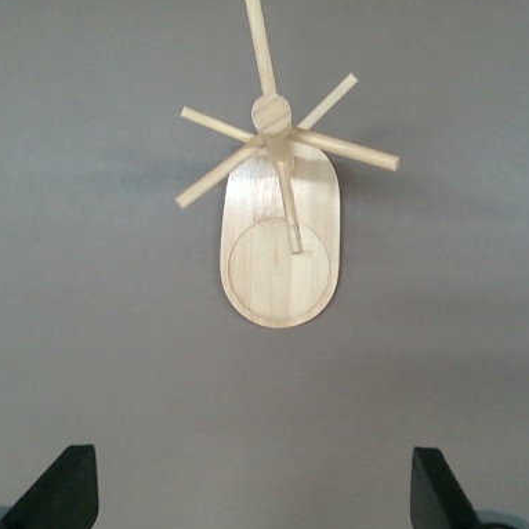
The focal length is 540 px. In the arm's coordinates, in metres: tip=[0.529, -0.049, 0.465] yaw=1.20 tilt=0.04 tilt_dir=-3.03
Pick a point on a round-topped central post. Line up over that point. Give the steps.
Round-topped central post: pixel (272, 112)
Where the gripper would land: (286, 308)
Offset right in the picture: about 0.001 m
Offset up in the picture: about 0.154 m
Picture right, in the arm's axes = (cos(yaw), sin(yaw)) = (cos(1.20), sin(1.20)) = (0.362, 0.932)
Picture up, in the arm's axes = (-sin(yaw), cos(yaw)) = (-0.932, 0.362)
Move = offset right * picture right + offset up * picture up = 0.001 * (0.362, 0.932) + 0.154 * (-0.932, 0.362) = (-0.143, 0.057) m
Goal = tip + move = (0.529, -0.049) + (-0.143, 0.057) = (0.386, 0.008) m
Distance to move = sqrt((-0.143)^2 + 0.057^2) = 0.154 m
Lined up before the move (within 0.02 m)? 0.154 >= 0.02, so no
